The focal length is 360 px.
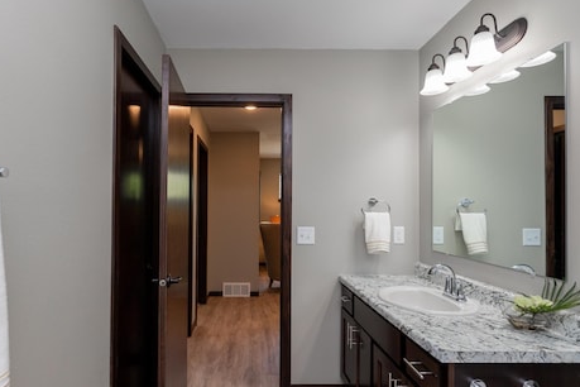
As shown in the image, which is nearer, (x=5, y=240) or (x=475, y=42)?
(x=5, y=240)

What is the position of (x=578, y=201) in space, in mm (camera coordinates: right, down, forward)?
(1079, 33, 1504)

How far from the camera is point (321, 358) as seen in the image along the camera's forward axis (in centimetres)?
261

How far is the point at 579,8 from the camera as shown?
4.98 feet

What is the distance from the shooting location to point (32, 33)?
94cm

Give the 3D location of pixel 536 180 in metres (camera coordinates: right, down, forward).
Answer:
(1.06, -0.06, 1.71)

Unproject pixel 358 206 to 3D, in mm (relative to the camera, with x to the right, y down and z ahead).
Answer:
(476, 98, 2689)

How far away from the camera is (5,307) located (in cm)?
62

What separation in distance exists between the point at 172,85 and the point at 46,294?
3.94ft

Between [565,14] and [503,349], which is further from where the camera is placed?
[565,14]

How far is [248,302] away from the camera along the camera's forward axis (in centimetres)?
495

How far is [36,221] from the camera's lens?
3.11 feet

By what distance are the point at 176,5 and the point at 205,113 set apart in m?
2.43

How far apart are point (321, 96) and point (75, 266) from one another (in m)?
2.03

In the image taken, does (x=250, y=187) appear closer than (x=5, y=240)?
No

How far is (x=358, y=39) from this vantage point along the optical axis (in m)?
2.58

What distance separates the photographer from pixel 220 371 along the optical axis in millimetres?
2821

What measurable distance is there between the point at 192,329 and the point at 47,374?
2.84m

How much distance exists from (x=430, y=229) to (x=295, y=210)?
92cm

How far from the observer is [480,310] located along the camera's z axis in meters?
1.79

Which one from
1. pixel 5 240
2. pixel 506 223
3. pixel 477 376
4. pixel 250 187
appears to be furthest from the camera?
pixel 250 187

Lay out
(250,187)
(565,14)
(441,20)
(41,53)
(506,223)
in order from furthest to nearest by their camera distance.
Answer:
(250,187)
(441,20)
(506,223)
(565,14)
(41,53)

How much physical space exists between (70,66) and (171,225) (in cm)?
90
